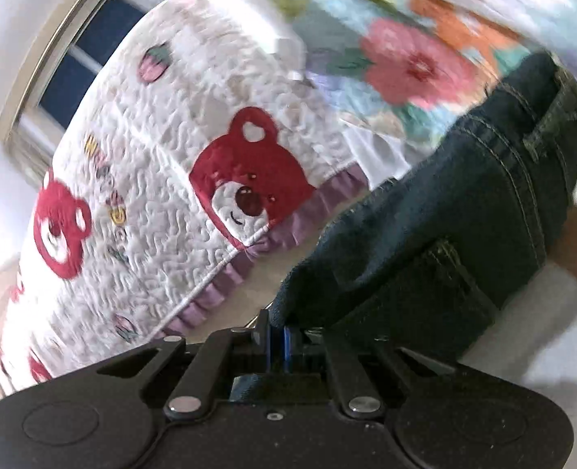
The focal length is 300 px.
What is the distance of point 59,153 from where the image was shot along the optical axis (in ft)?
1.62

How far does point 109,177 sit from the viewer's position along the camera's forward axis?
0.49m

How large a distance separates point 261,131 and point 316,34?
17.9 cm

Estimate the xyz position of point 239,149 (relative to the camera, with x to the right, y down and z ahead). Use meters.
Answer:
(-0.076, -0.134, 0.460)

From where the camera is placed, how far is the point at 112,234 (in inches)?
20.54

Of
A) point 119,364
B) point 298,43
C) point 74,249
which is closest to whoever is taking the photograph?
point 119,364

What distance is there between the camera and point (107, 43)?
1966 mm

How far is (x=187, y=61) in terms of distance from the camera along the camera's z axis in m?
0.42

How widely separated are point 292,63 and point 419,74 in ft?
0.59

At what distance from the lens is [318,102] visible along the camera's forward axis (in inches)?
17.13

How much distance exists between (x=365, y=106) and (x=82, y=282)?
64.9cm

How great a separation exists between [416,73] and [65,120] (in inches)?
129.47

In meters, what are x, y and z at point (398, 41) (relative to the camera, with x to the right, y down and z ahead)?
(0.149, -0.256, 0.326)

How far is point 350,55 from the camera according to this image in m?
0.36

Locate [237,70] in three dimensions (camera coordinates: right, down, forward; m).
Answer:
(-0.077, -0.259, 0.424)

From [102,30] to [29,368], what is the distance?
276.0 centimetres

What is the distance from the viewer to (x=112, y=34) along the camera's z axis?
193.0cm

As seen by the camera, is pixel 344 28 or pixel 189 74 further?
pixel 189 74

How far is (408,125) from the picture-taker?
37.2 cm

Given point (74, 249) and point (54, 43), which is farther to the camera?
point (54, 43)

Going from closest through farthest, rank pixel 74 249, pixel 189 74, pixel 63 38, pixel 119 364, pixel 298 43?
pixel 119 364 → pixel 298 43 → pixel 189 74 → pixel 74 249 → pixel 63 38

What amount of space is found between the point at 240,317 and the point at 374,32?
21.83 inches

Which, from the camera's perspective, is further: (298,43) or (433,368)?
(298,43)
